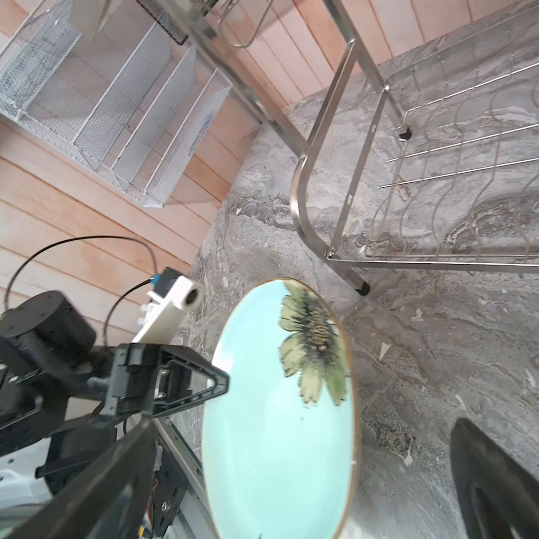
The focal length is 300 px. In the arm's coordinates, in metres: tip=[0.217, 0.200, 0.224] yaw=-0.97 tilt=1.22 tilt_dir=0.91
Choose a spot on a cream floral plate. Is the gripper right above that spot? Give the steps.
Cream floral plate: at (279, 429)
Going straight down, the gripper lands at: (486, 481)
Error right in the picture ≈ -0.126 m
Error up in the picture ≈ 0.033 m
Picture right, in the arm's axes = (cos(yaw), sin(yaw)) = (cos(-0.97), sin(-0.97)) = (0.565, -0.825)
Picture up, in the arm's axes = (-sin(yaw), cos(yaw)) = (0.825, 0.565)
Move = error right · picture right + error up · picture up = -0.126 · (0.565, -0.825) + 0.033 · (0.825, 0.565) = (-0.044, 0.123) m
Target = tip + move = (0.217, 0.200) + (-0.044, 0.123) = (0.173, 0.323) m
Distance to move = √((-0.044)² + 0.123²) = 0.131 m
Lined up (within 0.02 m)? 0.131 ≥ 0.02, so no
